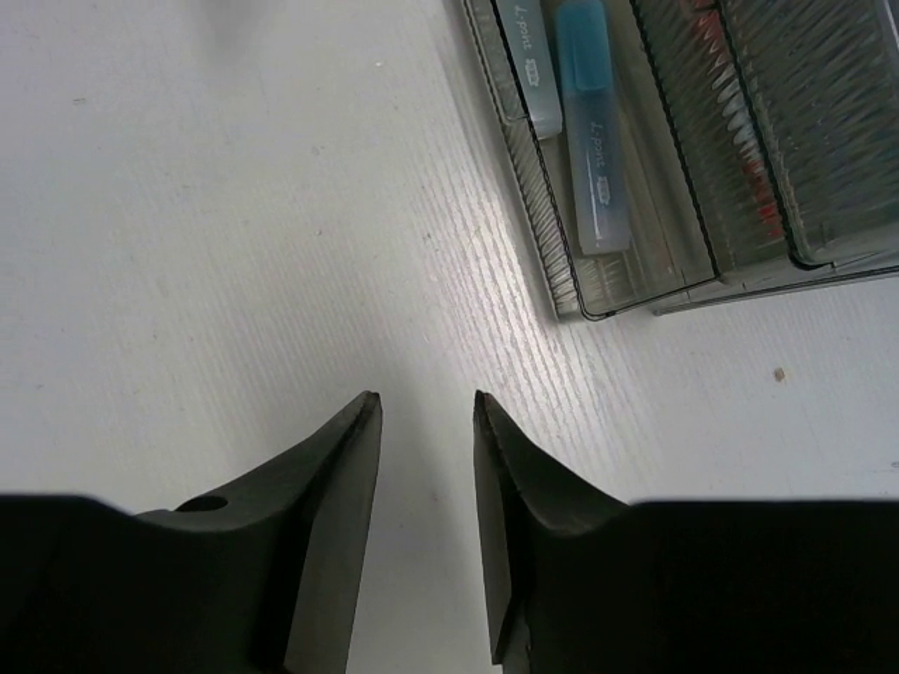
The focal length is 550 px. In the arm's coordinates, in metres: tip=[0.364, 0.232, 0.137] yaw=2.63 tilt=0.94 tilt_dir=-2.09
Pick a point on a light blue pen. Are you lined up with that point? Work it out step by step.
Light blue pen: pixel (582, 34)
Where the gripper would land if it went straight down: (433, 393)
Offset right in the picture ≈ 0.068 m
Offset up in the picture ≈ 0.165 m
Picture right, in the arm's axes = (cos(yaw), sin(yaw)) = (cos(2.63), sin(2.63)) = (-0.872, 0.490)
Picture up, in the arm's axes = (-sin(yaw), cos(yaw)) = (-0.490, -0.872)
Move = offset right * picture right + offset up * picture up = 0.068 * (-0.872, 0.490) + 0.165 * (-0.490, -0.872) = (-0.140, -0.111) m
Target = tip + move = (0.364, 0.232) + (-0.140, -0.111) = (0.224, 0.121) m
Distance to move = sqrt((-0.140)^2 + (-0.111)^2) = 0.179 m
Lined up (within 0.02 m)? 0.179 >= 0.02, so no
